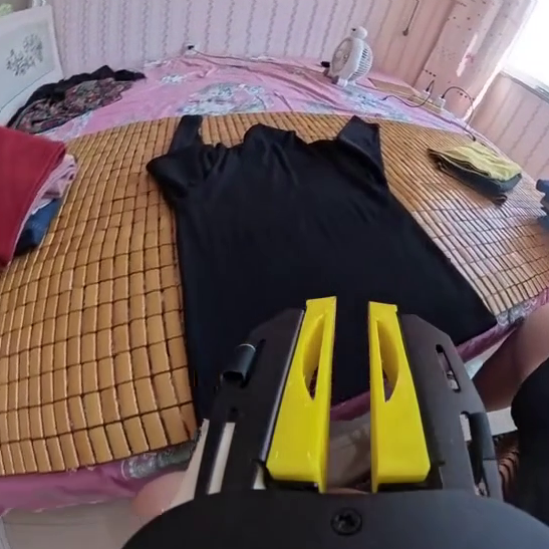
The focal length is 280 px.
Between the spot at (540,162) and the spot at (500,165), what's the distance? Measure in cm. A rough figure will do. Tell me briefly.
Answer: Estimated: 92 centimetres.
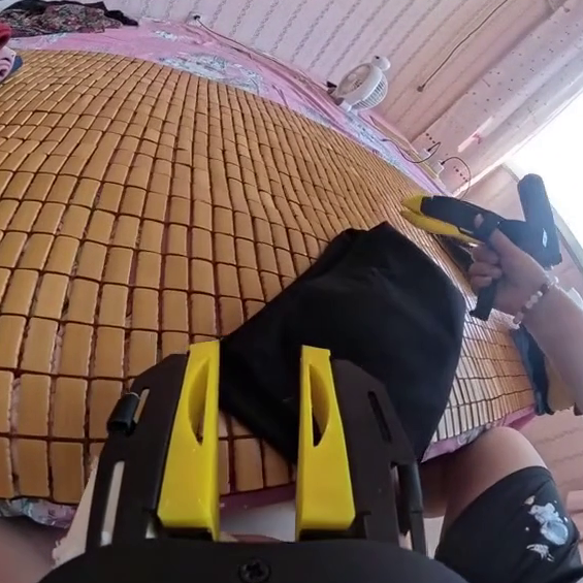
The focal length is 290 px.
Between the spot at (129,196) and the spot at (83,381), what's the distance? Measure in cm. A rough figure will do. Tell me briefly.
Answer: Estimated: 18 centimetres.
